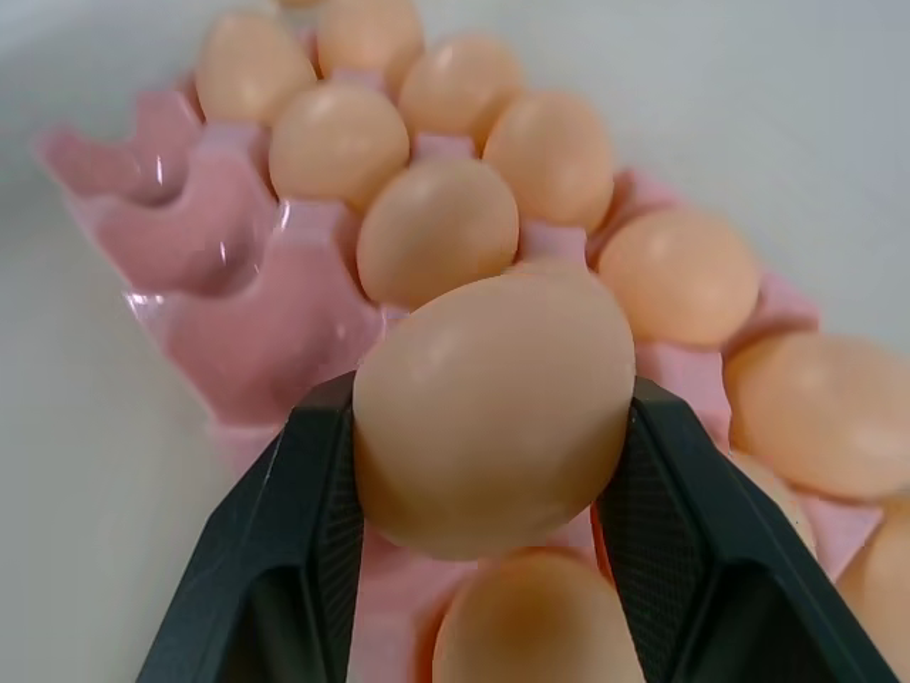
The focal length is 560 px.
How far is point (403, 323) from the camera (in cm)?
8.3
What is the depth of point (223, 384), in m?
0.13
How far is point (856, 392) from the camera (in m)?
0.12
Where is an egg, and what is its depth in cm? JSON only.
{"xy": [496, 413], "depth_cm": 7.2}
